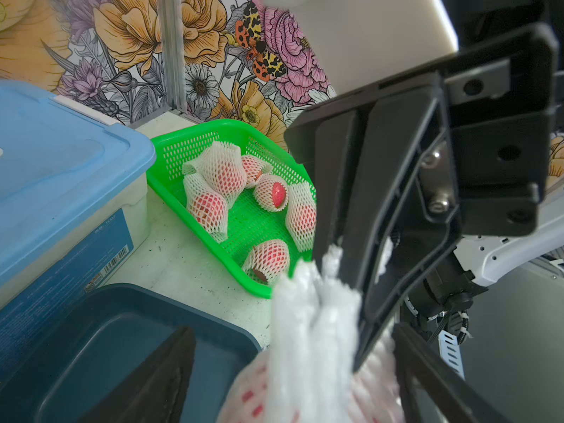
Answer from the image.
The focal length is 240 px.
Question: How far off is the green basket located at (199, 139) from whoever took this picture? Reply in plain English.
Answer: 526 mm, roughly.

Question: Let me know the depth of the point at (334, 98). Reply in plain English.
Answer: The point at (334, 98) sits about 110 mm away.

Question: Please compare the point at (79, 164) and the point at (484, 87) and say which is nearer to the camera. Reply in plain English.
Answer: The point at (484, 87).

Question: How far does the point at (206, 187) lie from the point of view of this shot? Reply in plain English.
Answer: 461 mm.

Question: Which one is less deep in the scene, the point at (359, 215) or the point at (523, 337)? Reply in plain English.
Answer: The point at (359, 215) is closer to the camera.

